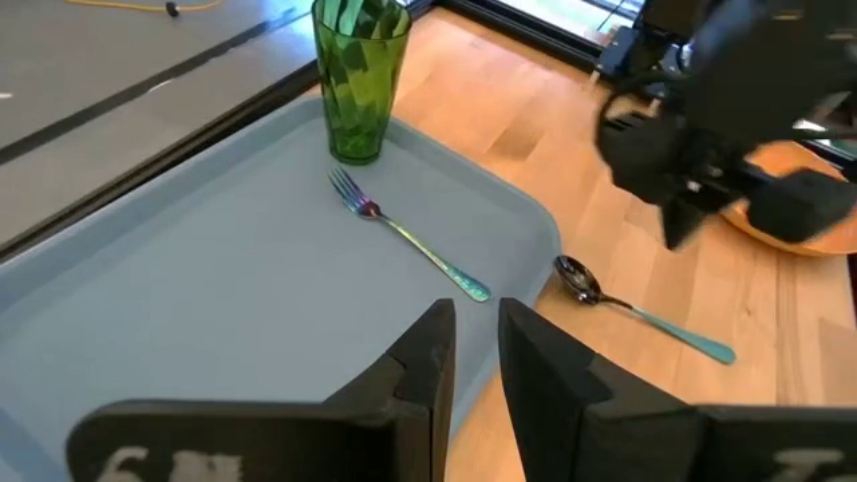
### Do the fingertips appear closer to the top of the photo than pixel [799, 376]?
yes

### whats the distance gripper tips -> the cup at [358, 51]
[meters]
0.361 meters

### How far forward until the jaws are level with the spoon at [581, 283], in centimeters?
30.3 centimeters

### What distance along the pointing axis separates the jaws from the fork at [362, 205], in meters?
0.349 meters

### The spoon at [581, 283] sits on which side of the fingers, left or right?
right

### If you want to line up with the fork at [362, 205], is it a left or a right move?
left

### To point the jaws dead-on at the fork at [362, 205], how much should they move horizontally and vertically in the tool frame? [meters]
left by 0.086 meters / down by 0.062 meters

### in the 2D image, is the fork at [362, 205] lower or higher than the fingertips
higher

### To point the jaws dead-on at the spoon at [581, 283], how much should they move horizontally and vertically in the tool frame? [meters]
right by 0.140 meters / down by 0.131 meters

